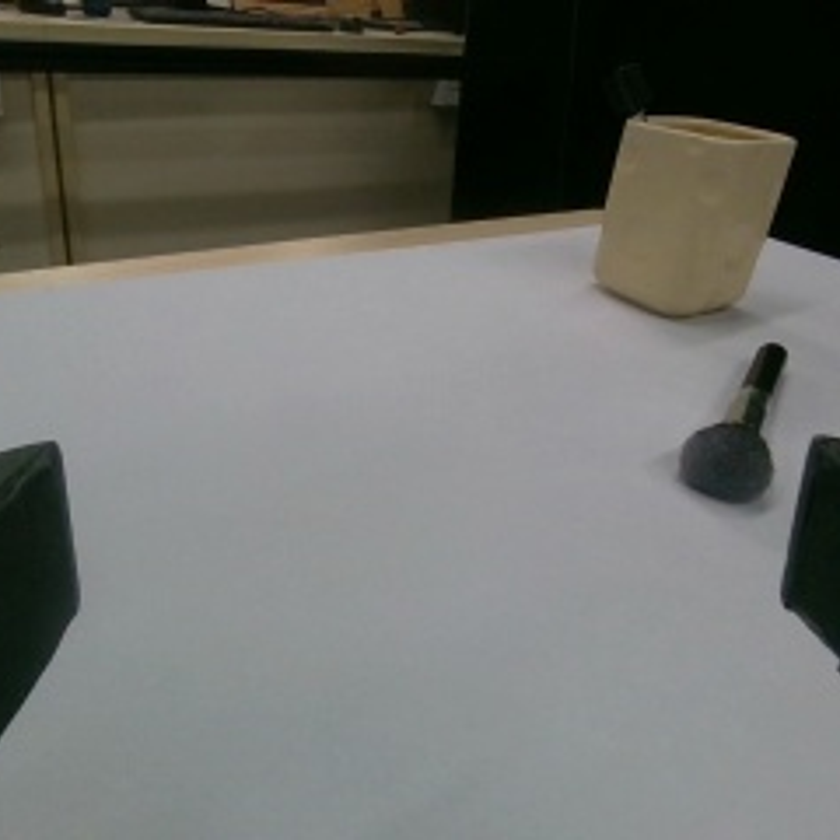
Input: If someone looks at a mirrored copy of this photo, which side, right or left, should they search for the beige cup?
Output: left
Input: Which direction, right or left, would a camera pan that heads away from the beige cup?
Output: left
